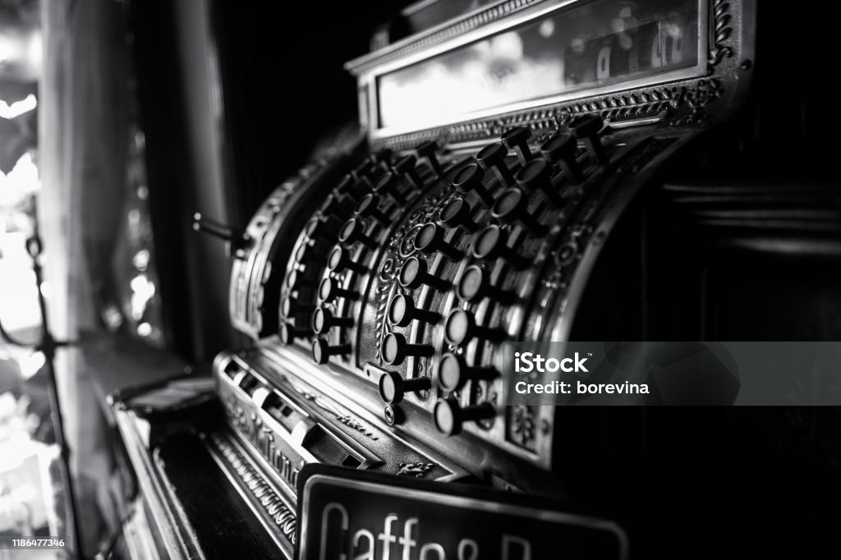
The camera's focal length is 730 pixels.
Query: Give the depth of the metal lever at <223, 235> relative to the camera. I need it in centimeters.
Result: 90.4 cm
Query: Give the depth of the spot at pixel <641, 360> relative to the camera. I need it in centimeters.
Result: 52.0 cm
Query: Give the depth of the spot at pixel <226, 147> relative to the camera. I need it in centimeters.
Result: 116.4 cm
